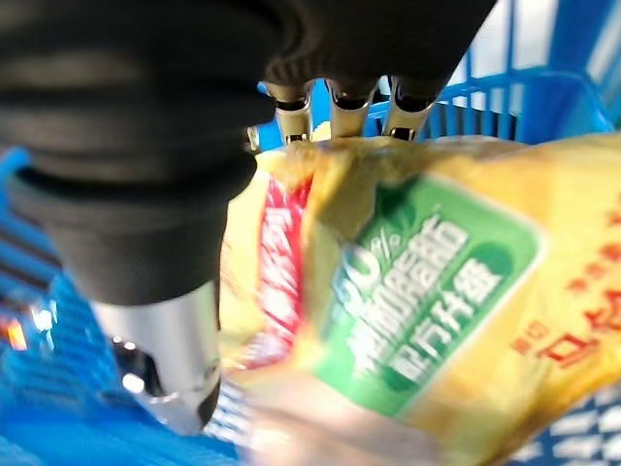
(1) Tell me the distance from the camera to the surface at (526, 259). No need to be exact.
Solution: 0.08m
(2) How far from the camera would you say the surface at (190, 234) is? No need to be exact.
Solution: 0.06m
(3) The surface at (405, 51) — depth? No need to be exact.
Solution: 0.07m
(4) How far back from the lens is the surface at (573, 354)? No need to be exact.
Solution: 0.08m
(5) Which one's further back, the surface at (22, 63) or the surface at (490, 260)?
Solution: the surface at (490, 260)
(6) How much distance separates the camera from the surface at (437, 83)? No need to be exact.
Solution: 0.09m
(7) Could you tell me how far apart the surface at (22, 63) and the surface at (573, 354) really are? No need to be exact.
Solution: 0.12m
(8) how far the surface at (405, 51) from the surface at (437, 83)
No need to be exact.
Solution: 0.03m
